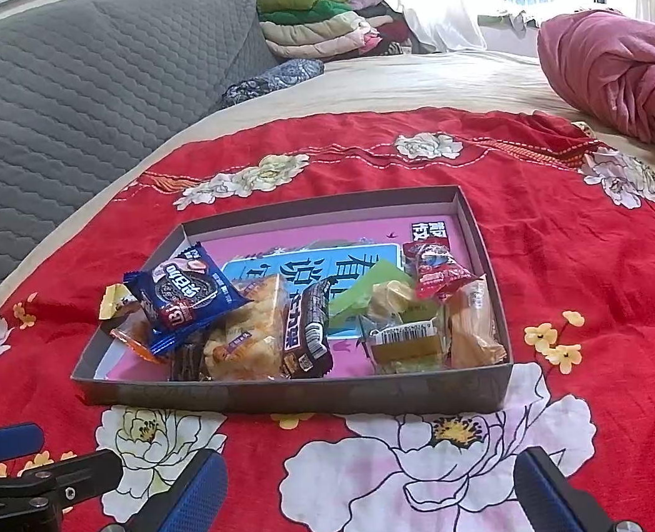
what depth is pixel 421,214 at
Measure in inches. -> Roughly 14.5 inches from the viewpoint.
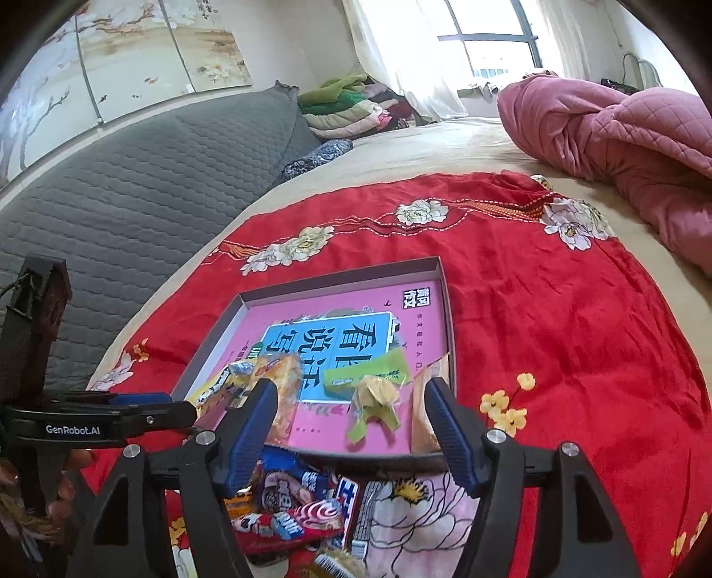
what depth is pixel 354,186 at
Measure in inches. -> Roughly 27.9 inches from the viewpoint.
